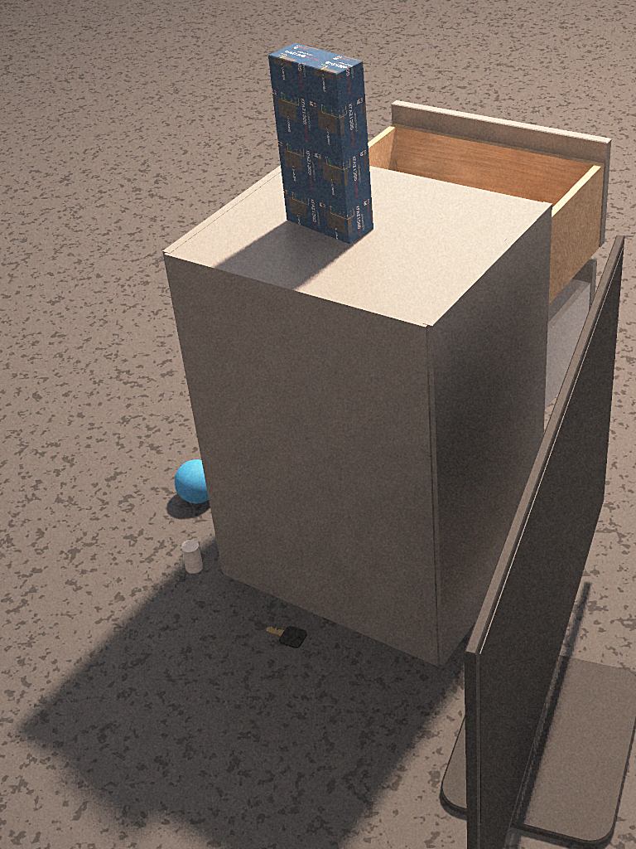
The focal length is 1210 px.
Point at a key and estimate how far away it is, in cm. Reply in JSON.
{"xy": [289, 636], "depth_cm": 138.0}
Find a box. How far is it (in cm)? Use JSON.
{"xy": [323, 140], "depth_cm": 113.4}
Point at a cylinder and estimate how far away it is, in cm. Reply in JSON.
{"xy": [191, 556], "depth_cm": 146.1}
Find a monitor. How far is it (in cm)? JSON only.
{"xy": [535, 629], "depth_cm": 101.3}
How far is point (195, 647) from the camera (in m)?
1.384
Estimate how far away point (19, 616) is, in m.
1.446
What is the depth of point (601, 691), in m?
1.273
